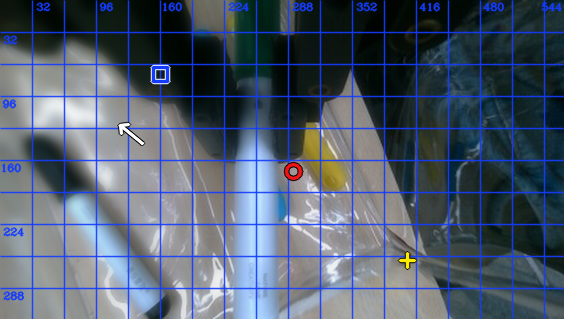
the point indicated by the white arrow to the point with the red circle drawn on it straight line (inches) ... 5
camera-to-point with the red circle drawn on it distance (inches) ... 8
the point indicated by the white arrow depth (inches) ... 7
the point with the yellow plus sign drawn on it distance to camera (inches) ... 8
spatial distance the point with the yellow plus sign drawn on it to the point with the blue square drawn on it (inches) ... 8
